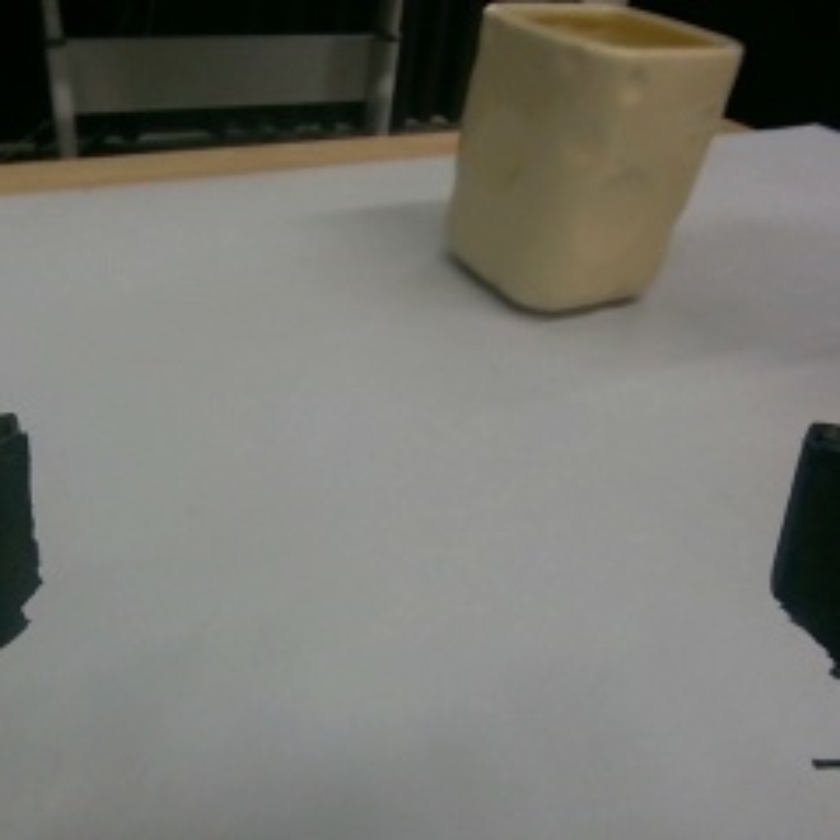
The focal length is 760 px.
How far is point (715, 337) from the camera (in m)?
0.337
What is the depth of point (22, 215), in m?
0.372
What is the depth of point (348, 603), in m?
0.206
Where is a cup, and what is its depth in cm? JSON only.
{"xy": [589, 148], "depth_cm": 28.5}
